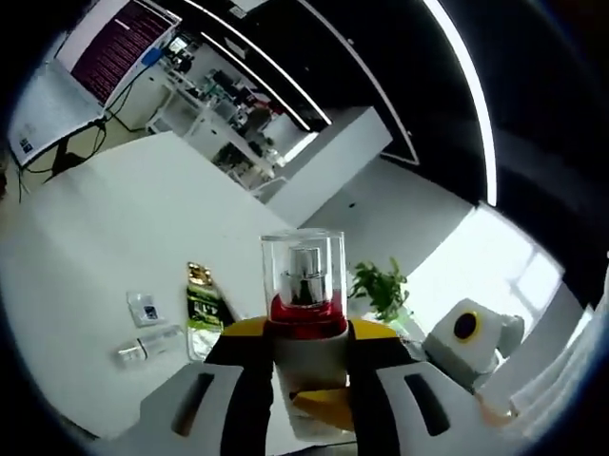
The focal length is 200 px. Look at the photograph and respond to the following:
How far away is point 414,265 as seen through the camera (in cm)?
241.6

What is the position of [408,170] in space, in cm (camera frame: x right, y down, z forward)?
(183.4, -105.3, 327.8)

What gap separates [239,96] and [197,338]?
5.433m

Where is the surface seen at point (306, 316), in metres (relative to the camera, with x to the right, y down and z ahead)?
(-0.001, 0.040, 0.084)

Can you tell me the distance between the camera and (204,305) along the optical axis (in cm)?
34.3

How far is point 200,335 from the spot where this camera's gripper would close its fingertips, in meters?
0.283

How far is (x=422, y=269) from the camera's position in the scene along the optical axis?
2349 millimetres

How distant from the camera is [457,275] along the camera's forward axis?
1.966 metres

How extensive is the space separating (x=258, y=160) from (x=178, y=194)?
226.8 centimetres

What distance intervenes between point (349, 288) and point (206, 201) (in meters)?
1.090

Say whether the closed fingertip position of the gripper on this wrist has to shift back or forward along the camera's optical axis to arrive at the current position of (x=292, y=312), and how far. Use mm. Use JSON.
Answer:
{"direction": "back", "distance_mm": 38}

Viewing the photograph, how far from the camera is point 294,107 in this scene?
542.4 cm

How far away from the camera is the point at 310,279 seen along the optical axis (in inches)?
3.35

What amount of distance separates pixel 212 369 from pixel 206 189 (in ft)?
2.620

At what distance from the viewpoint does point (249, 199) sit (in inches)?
42.40

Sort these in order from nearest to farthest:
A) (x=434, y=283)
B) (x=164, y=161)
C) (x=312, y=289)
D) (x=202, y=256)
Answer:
1. (x=312, y=289)
2. (x=202, y=256)
3. (x=164, y=161)
4. (x=434, y=283)

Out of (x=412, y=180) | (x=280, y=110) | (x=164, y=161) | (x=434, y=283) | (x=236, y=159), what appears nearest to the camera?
(x=164, y=161)

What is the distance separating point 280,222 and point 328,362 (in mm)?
1160

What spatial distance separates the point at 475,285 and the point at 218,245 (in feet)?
8.651

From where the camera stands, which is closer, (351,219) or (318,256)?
(318,256)

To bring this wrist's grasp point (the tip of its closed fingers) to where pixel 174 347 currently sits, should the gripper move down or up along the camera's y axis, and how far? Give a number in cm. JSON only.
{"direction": "down", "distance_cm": 13.9}

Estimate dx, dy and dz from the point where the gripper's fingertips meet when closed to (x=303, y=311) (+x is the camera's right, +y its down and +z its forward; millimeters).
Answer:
(0, -13, -39)

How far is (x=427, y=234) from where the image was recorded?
2496 millimetres

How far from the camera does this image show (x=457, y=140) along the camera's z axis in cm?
202.6

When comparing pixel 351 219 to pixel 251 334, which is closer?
pixel 251 334

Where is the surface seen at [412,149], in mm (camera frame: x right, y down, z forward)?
(1726, -1303, 2861)
